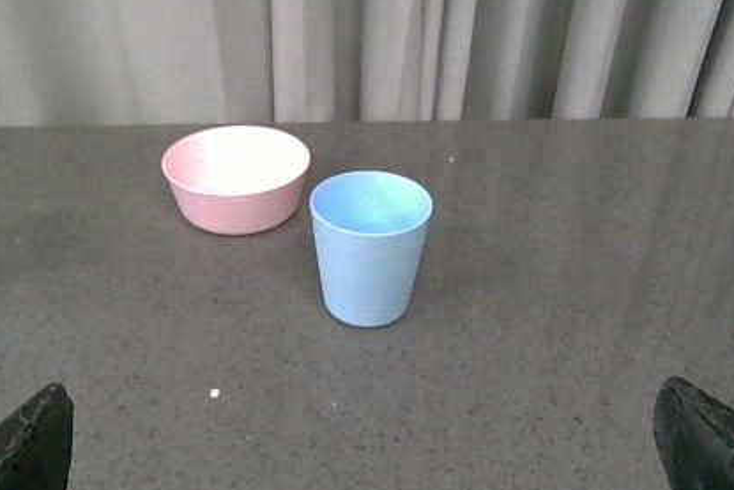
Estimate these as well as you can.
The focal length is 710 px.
What's the approach distance from the fingertips to the cup at (x=370, y=214)? Don't use digits. Answer: Thirty-five centimetres.
Sideways adjustment for the cup at (x=370, y=214)? Don't use digits. Answer: Four centimetres to the right.
